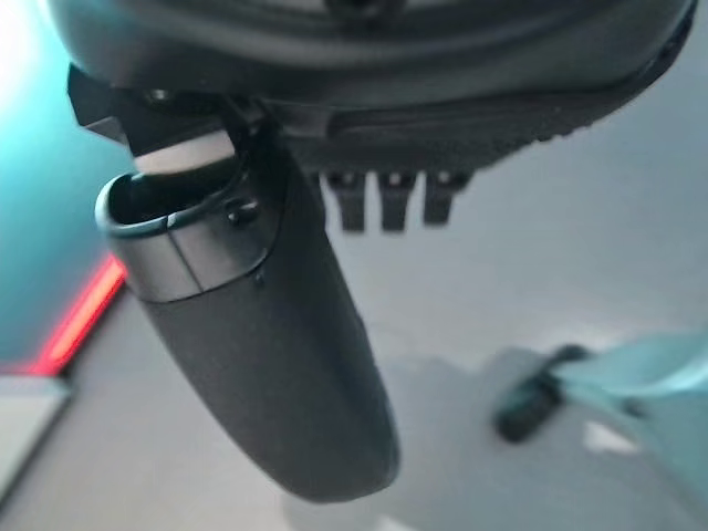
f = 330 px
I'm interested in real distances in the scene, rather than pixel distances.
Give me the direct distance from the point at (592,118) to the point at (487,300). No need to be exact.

~58 centimeters

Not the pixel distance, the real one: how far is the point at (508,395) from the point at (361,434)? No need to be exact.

~55 centimeters

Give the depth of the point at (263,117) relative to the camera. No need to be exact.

~6 centimeters

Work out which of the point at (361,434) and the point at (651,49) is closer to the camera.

the point at (651,49)

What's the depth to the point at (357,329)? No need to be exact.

~9 centimeters

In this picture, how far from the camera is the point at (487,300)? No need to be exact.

~60 centimeters

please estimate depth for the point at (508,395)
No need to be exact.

~55 centimeters

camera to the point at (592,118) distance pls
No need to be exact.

~6 centimeters

